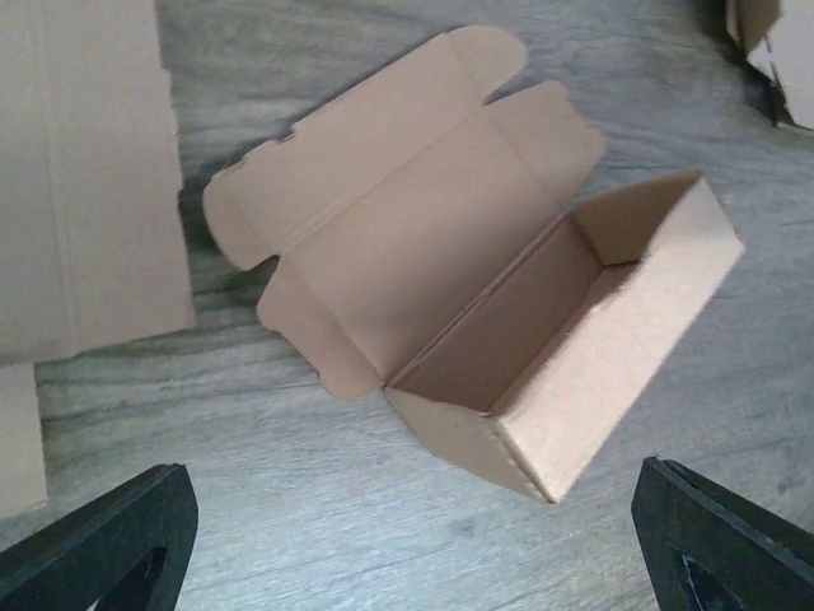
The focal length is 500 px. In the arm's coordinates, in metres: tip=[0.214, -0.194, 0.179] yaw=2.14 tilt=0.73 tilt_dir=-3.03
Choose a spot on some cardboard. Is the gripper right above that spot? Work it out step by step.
Cardboard: pixel (445, 279)
Going straight down, the gripper lands at: (290, 444)
Offset right in the image ≈ 0.087 m
Offset up in the image ≈ 0.093 m
Image right, in the arm's axes = (cos(yaw), sin(yaw)) = (cos(2.14), sin(2.14)) = (-0.539, 0.842)
Image up, in the arm's axes = (-sin(yaw), cos(yaw)) = (-0.842, -0.539)
Move = offset right · image right + offset up · image up = 0.087 · (-0.539, 0.842) + 0.093 · (-0.842, -0.539) = (-0.125, 0.023) m
Goal = tip + move = (0.214, -0.194) + (-0.125, 0.023) = (0.089, -0.171) m
Distance to move = √((-0.125)² + 0.023²) = 0.127 m
Lined up (within 0.02 m)? 0.127 ≥ 0.02, so no
